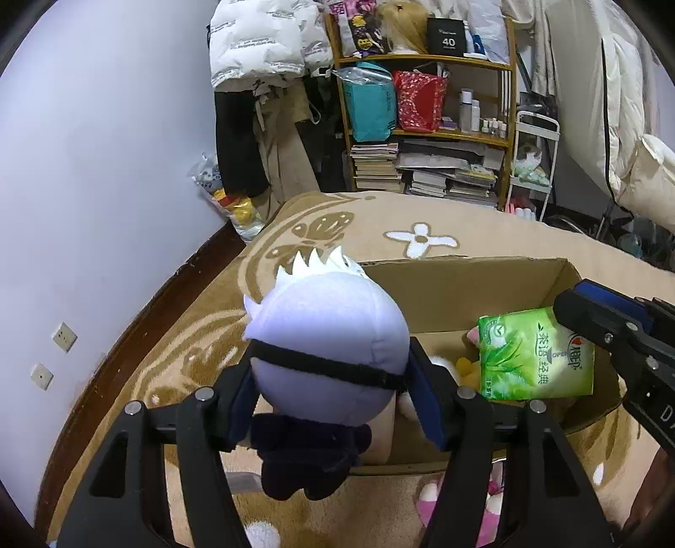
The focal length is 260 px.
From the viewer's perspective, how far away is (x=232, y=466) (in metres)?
0.190

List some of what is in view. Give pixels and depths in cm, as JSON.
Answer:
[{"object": "cardboard box", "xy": [465, 279], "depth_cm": 19.8}, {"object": "plush doll", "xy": [324, 337], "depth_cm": 8.6}, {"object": "carpet", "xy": [379, 219], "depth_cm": 44.4}]

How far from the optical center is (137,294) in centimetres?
86.0

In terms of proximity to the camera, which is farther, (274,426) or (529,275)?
(529,275)

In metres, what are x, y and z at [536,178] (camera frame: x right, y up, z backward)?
(0.805, 0.385, -0.746)

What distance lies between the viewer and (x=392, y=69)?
29.84 inches

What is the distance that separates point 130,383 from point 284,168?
3.218 ft

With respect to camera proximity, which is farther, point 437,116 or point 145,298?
point 145,298

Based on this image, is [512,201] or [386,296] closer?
[386,296]

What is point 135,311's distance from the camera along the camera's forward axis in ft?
2.823

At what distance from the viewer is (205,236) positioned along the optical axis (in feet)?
3.748

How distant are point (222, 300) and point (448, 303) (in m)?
0.309

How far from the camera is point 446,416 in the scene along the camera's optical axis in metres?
0.066

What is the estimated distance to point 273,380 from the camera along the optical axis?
8.5cm

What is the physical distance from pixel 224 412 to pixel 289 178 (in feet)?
3.632

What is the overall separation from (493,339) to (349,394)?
0.151m

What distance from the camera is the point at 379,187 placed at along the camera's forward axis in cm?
108.6

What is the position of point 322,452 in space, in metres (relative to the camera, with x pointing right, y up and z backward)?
(-0.004, -0.066, -0.081)
